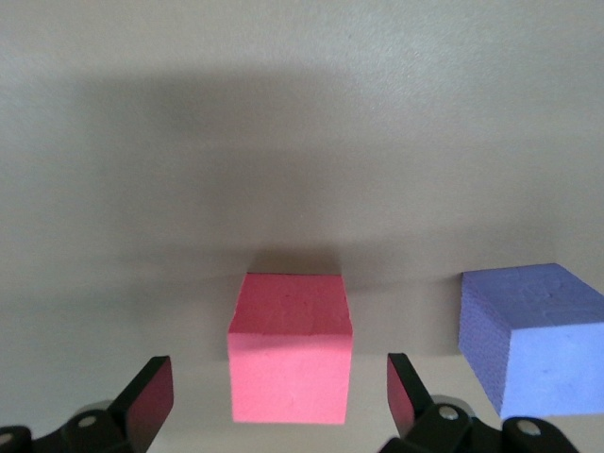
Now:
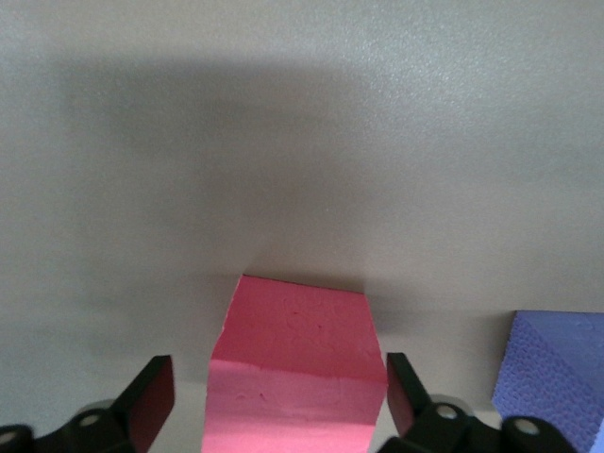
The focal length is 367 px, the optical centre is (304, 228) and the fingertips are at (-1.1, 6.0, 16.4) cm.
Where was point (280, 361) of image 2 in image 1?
[276, 329]
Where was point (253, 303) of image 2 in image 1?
[256, 292]
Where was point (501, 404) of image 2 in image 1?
[463, 347]
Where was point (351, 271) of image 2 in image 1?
[329, 250]
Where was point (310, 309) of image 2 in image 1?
[298, 291]
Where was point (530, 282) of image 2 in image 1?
[469, 249]
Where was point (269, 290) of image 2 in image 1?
[267, 281]
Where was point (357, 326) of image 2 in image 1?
[333, 299]
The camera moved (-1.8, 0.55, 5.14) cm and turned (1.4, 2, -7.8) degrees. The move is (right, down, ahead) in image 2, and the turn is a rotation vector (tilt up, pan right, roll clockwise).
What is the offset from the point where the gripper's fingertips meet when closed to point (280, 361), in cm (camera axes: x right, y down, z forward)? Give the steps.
Same point in image 1: (276, 329)
Lens distortion: small
With the camera's turn undone = (276, 329) rotated by (-1.4, -2, 7.8) degrees = (249, 333)
Shift in x = 249 - 280 = -31 px
Pixels from centre = 249 - 304 = -55 px
Depth = (focal length * move right - pixels from centre * move ahead) / shift = (367 * (-1.8) - (-55) * 5.14) / (-31) = (-660.6 - (-282.7)) / (-31) = -377.9 / (-31) = 12.2 cm
Right of the camera = (x - centre x) * depth / focal length = (280 - 304) * 12.2 / 367 = -0.8 cm
Down from the camera = (y - centre y) * depth / focal length = (361 - 228) * 12.2 / 367 = 4.4 cm
Offset = (right, down, depth) - fingertips = (-0.8, 4.4, 12.2) - (-1.1, 6.0, 16.4) = (0.3, -1.6, -4.2) cm
Is that point where the fingertips would close? no
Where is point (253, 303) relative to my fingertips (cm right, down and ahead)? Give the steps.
Same point in image 1: (256, 292)
Lens distortion: small
With the camera's turn undone = (256, 292) rotated by (-1.4, -2, 7.8) degrees = (234, 294)
Shift in x = 234 - 253 = -19 px
Pixels from centre = 234 - 304 = -70 px
Depth = (focal length * move right - pixels from centre * move ahead) / shift = (367 * (-1.8) - (-70) * 5.14) / (-19) = (-660.6 - (-359.8)) / (-19) = -300.8 / (-19) = 15.8 cm
Right of the camera = (x - centre x) * depth / focal length = (253 - 304) * 15.8 / 367 = -2.2 cm
Down from the camera = (y - centre y) * depth / focal length = (303 - 228) * 15.8 / 367 = 3.2 cm
Offset = (right, down, depth) - fingertips = (-2.2, 3.2, 15.8) - (-1.1, 6.0, 16.4) = (-1.1, -2.8, -0.6) cm
Is that point where the fingertips would close? no
